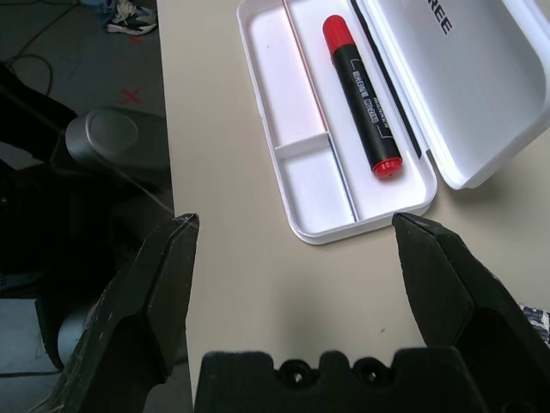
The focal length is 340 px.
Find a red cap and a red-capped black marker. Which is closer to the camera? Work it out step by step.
Red cap: pixel (335, 27), depth ≈ 22.9 cm
Red-capped black marker: pixel (384, 158), depth ≈ 19.2 cm
Compare the depths: 19.2 < 22.9
Closer to the camera: red-capped black marker
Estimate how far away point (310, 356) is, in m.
0.182
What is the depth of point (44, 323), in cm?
34.4
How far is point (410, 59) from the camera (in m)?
0.201
